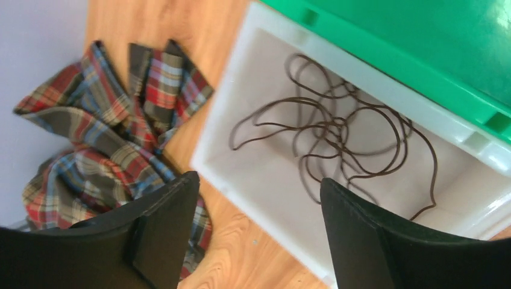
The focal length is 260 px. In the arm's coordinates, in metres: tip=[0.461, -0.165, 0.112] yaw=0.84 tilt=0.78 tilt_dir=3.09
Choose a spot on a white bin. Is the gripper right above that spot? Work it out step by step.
White bin: at (252, 173)
Where the gripper would land: (313, 145)
Gap right in the image ≈ -0.032 m
Gap up in the image ≈ -0.017 m
Image right, in the arm's axes = (cos(yaw), sin(yaw)) = (cos(0.84), sin(0.84)) = (0.667, 0.745)
Image up, in the arm's axes = (-sin(yaw), cos(yaw)) = (-0.745, 0.667)
Move = gap right × image right + gap up × image up = -0.032 × (0.667, 0.745) + (-0.017) × (-0.745, 0.667) = (-0.009, -0.035) m
New position = tip + move = (0.461, -0.165) + (-0.009, -0.035) = (0.452, -0.200) m
Length of the move = √((-0.009)² + (-0.035)²) = 0.036 m
Lined up (within 0.02 m)? 0.036 ≥ 0.02, so no
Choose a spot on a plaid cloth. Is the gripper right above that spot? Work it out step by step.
Plaid cloth: at (115, 123)
Where the gripper would land: (313, 145)
Gap right in the image ≈ -0.265 m
Gap up in the image ≈ -0.010 m (measured parallel to the ground, though from here the point appears above the landing spot)
Image right, in the arm's axes = (cos(yaw), sin(yaw)) = (cos(0.84), sin(0.84)) = (0.667, 0.745)
Image up, in the arm's axes = (-sin(yaw), cos(yaw)) = (-0.745, 0.667)
Move = gap right × image right + gap up × image up = -0.265 × (0.667, 0.745) + (-0.010) × (-0.745, 0.667) = (-0.169, -0.204) m
New position = tip + move = (0.461, -0.165) + (-0.169, -0.204) = (0.292, -0.369) m
Length of the move = √((-0.169)² + (-0.204)²) = 0.265 m
Lined up (within 0.02 m)? 0.265 ≥ 0.02, so no
